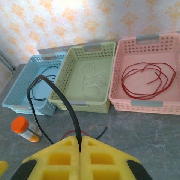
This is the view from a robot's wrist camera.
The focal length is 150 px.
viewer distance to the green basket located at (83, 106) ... 48.8cm.
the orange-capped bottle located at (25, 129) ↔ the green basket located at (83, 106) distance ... 19.9cm.
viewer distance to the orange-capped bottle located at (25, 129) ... 45.2cm.
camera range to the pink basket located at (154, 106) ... 39.6cm.
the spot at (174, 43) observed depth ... 54.4cm.
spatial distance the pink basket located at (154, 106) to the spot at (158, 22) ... 30.7cm.
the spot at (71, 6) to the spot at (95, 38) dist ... 15.7cm.
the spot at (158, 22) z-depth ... 51.4cm.
